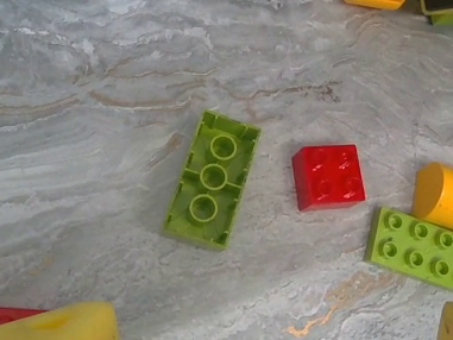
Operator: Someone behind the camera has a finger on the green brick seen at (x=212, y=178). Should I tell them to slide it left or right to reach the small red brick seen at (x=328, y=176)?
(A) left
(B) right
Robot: (B)
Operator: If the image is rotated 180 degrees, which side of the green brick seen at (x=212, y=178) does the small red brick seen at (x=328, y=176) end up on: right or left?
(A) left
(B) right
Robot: (A)
